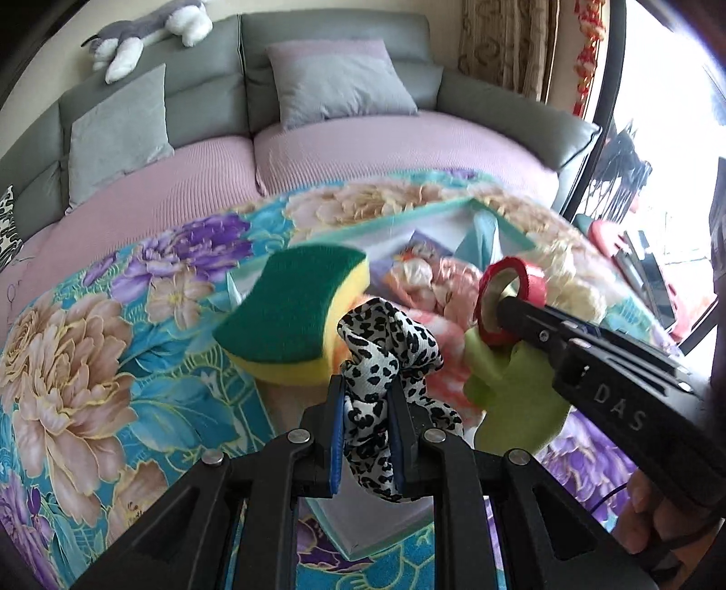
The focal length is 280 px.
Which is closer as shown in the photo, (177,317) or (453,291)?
(453,291)

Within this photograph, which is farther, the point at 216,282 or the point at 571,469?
the point at 216,282

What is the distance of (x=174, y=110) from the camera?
1.784 ft

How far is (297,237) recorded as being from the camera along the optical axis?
0.960ft

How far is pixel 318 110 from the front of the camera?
58.9cm

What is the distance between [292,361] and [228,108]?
3.055ft

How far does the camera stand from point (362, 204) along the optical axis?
1.104 ft

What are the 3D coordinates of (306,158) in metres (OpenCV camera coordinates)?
(-0.105, -0.291, 0.461)

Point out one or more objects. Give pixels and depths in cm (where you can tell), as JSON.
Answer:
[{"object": "grey sofa", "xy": [336, 25]}, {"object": "plush husky", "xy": [150, 32]}, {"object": "floral blanket", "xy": [91, 363]}, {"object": "green-and-yellow sponge", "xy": [290, 312], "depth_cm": 14.6}]

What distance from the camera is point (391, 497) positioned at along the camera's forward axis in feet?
0.336

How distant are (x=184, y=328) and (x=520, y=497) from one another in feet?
0.871

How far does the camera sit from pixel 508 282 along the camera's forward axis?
0.148 metres

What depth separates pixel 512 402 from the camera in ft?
0.384

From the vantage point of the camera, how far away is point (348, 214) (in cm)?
32.1

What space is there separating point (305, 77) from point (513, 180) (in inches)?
24.08

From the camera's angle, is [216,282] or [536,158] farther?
[536,158]

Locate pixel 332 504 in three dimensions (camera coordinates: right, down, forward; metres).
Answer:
(-0.018, 0.118, 0.142)

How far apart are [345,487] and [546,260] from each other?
0.237 meters
